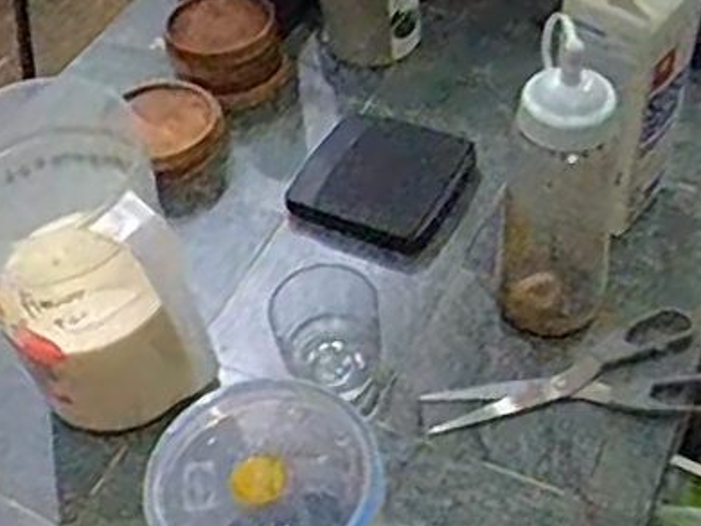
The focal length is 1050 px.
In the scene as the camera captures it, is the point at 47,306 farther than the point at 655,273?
No

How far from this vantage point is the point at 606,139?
25.03 inches

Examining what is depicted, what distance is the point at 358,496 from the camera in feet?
1.705

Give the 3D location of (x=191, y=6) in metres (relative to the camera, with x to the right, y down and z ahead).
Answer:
(-0.146, -0.237, 0.969)

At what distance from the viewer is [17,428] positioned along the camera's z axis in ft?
2.460

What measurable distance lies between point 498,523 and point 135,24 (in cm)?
62.9

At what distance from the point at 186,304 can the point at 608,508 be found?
0.297 metres

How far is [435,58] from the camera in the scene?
0.996 metres

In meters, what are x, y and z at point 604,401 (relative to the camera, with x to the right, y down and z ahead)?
(0.174, 0.095, 0.719)

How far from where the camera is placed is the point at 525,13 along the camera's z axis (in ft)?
3.464

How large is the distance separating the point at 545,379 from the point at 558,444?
0.051 meters

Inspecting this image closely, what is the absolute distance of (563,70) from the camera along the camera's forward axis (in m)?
0.625

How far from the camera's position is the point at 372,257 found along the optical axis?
832mm

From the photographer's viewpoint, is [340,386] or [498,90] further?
[498,90]

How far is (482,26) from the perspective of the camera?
1.043 m

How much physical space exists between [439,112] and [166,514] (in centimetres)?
52.8

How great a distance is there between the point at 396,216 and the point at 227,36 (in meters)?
0.245

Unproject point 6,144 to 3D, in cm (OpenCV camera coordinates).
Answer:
(-21.6, -7.4, 66.5)

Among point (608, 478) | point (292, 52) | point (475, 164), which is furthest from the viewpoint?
point (292, 52)

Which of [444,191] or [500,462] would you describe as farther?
[444,191]

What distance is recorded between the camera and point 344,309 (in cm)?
76.2

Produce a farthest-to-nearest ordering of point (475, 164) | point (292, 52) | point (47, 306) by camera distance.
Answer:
point (292, 52), point (475, 164), point (47, 306)

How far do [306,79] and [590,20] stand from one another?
350 mm
